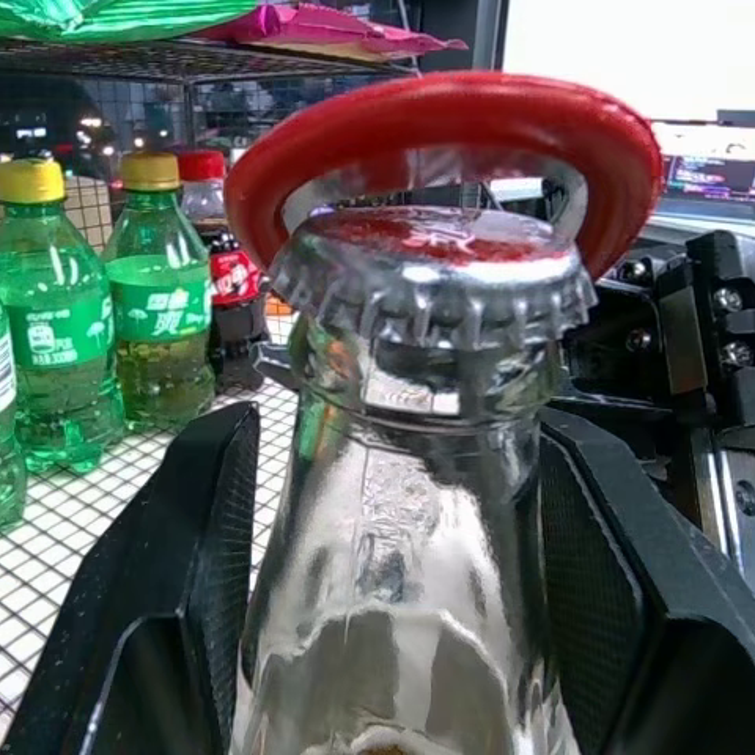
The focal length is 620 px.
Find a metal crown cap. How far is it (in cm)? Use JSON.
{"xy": [412, 276], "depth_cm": 6.4}
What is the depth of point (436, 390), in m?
0.07
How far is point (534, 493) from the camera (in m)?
0.08
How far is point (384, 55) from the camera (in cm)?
32.7
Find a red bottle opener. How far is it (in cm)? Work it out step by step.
Position in the image: (438, 129)
Edge pixels: (237, 166), (660, 176)
Size in the image = sqrt((660 - 237)^2 + (176 - 166)^2) = 423 px
Actual size: about 4.2 cm
Depth = focal length * actual size / size in the image = 620 * 4.2 / 423 = 6.2 cm
